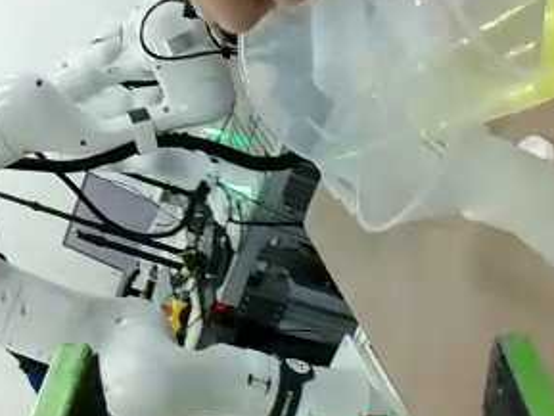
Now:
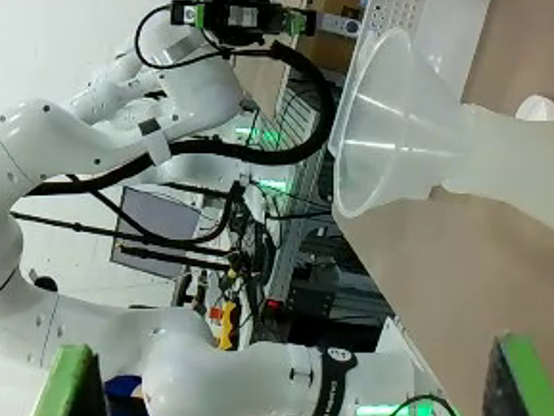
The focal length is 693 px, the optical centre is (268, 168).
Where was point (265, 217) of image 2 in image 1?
[227, 220]
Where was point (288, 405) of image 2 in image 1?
[242, 410]
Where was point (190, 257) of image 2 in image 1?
[143, 251]
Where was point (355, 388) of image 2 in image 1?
[310, 400]
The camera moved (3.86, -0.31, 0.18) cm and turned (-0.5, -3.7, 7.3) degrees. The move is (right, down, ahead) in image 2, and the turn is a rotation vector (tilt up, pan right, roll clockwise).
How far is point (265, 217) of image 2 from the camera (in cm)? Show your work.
Match in image 1: (227, 220)
Lens distortion: small
Corrected for the turn = (227, 220) rotated by (0.5, 3.7, -7.3) degrees = (278, 216)
Disparity in x = 278 - 265 = 13 px
Pixels from centre = 278 - 268 = 10 px
Depth = (focal length × move right - pixels from centre × move ahead) / disparity = (693 × 3.86 - 10 × 0.18) / 13 = (2674.98 - 1.8) / 13 = 2673.18 / 13 = 205.6 cm
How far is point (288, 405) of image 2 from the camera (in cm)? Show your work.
Match in image 1: (242, 410)
Lens distortion: too large to triangulate
Depth by eye ≈ 93.8 cm
